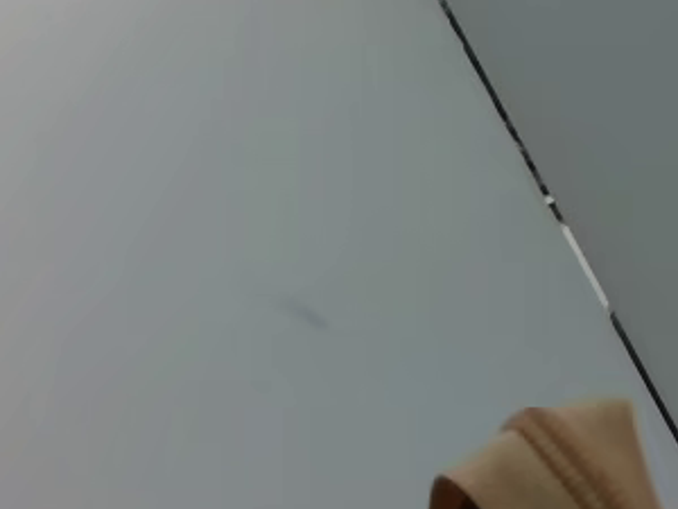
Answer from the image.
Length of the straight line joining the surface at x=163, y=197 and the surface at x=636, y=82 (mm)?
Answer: 267 mm.
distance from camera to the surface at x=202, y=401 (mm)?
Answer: 749 mm.
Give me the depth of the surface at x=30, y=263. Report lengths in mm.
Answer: 752 mm.
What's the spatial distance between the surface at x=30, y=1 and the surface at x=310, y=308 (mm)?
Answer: 231 mm.
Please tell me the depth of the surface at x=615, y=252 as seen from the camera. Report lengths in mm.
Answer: 779 mm.
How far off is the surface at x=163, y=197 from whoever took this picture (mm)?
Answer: 773 mm.
